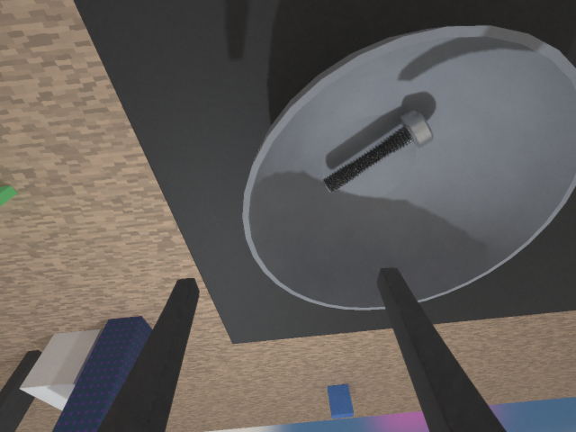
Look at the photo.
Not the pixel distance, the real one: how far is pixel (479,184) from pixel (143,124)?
220 mm
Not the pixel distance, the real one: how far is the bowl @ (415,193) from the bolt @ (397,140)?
60 mm
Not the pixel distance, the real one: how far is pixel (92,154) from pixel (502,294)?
1403 mm
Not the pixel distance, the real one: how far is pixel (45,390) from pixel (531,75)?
2606 mm
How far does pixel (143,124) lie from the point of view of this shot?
169 mm
